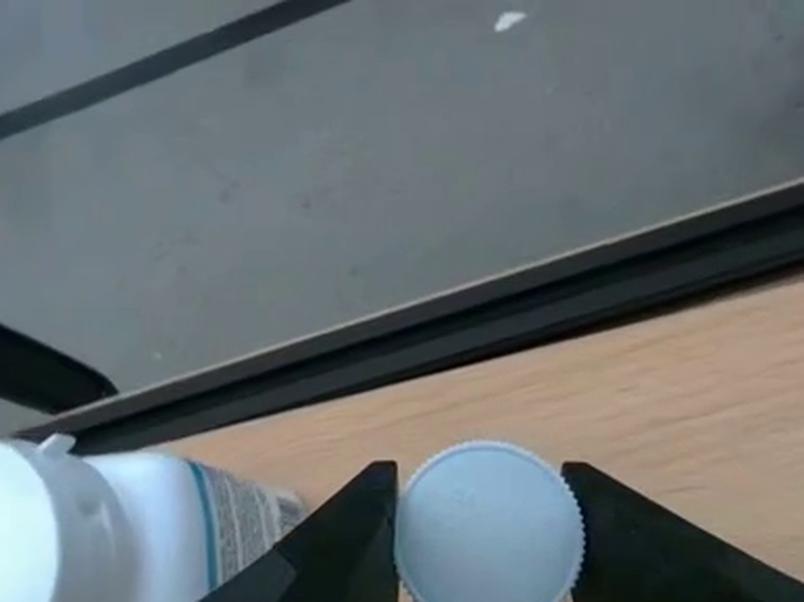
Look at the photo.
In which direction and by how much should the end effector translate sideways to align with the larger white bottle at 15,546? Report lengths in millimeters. The sideways correction needed to align the end effector with the larger white bottle at 15,546 is 62 millimetres to the left.
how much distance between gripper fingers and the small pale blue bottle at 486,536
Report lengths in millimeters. The small pale blue bottle at 486,536 sits 20 millimetres from the gripper's fingertips.
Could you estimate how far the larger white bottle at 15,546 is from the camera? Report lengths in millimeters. The larger white bottle at 15,546 lies at roughly 88 millimetres from the camera.
